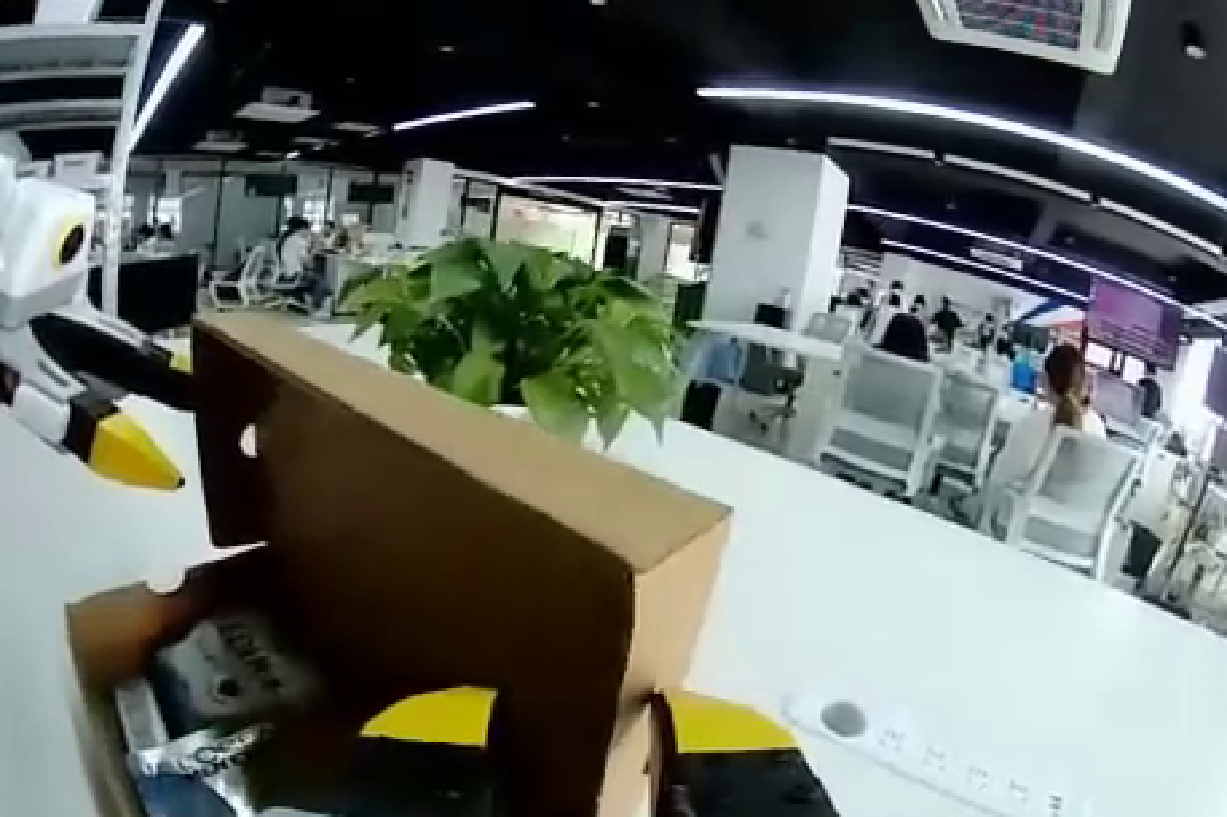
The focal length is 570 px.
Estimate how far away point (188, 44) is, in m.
2.687
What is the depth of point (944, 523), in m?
0.773
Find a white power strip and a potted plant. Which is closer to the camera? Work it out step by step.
White power strip: pixel (960, 767), depth ≈ 30.0 cm
Potted plant: pixel (494, 322), depth ≈ 55.6 cm
Comparison: 30.0 < 55.6
Closer to the camera: white power strip
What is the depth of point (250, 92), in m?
4.315
